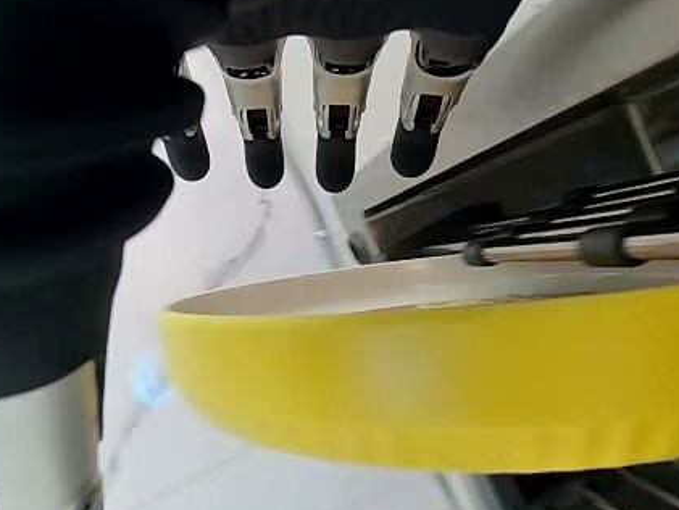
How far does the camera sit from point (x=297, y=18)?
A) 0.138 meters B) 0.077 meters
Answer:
B
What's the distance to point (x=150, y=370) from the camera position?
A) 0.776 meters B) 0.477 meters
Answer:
B
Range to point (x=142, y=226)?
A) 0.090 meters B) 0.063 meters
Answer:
B
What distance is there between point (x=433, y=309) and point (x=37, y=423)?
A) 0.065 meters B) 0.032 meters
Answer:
A
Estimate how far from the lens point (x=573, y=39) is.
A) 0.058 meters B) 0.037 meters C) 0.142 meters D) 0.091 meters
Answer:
C
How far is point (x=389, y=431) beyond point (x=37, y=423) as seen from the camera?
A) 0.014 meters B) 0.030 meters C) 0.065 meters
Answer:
B
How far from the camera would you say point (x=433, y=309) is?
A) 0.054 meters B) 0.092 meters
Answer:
B
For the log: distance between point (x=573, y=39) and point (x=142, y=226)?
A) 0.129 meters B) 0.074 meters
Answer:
A
